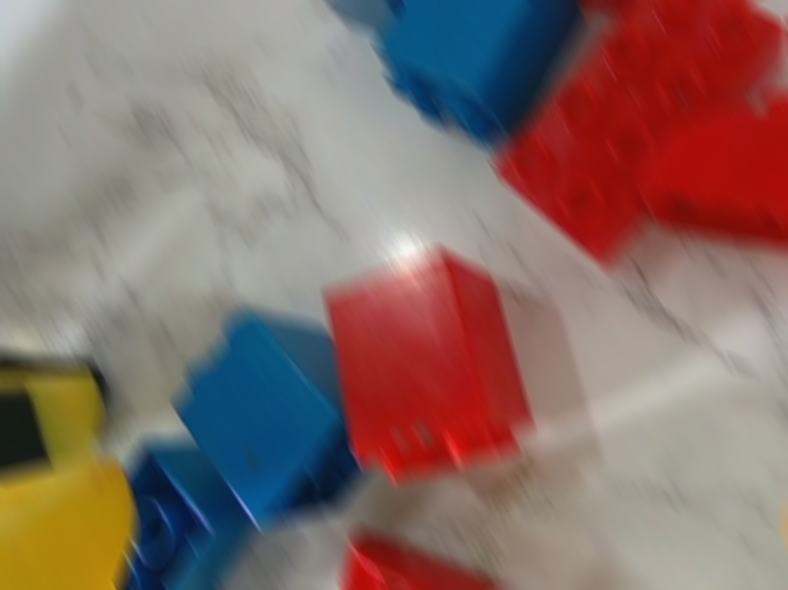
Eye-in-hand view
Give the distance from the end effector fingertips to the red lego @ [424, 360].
around 49mm

